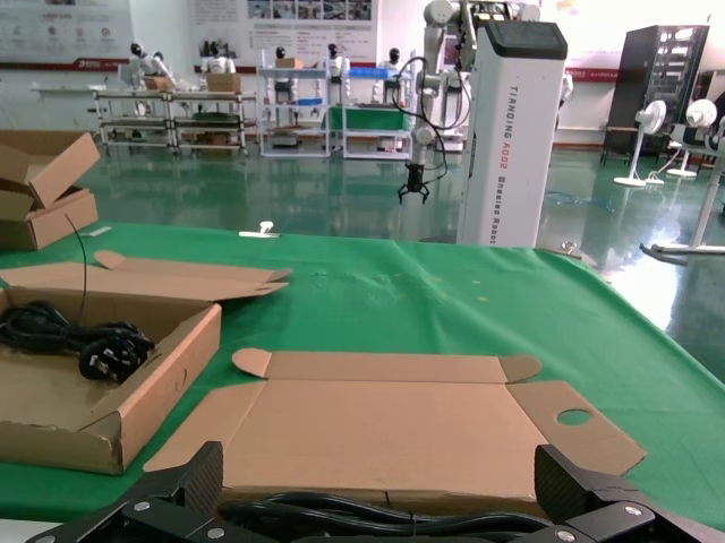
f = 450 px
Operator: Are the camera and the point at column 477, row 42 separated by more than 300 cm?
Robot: No
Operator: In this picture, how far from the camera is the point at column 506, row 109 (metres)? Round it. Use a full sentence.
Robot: From the viewpoint of this photo, the point at column 506, row 109 is 1.45 m away.
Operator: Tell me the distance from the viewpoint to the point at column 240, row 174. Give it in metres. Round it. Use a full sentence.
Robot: The point at column 240, row 174 is at a depth of 4.57 m.
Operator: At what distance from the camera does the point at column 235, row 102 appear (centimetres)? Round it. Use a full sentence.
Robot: Along the camera's viewing axis, the point at column 235, row 102 is 526 cm out.
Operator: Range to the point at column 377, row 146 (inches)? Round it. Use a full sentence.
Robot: The distance between the lens and the point at column 377, row 146 is 208 in.
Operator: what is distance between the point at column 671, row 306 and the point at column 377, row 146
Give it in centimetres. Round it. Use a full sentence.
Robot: The straight-line distance between the point at column 671, row 306 and the point at column 377, row 146 is 380 cm.
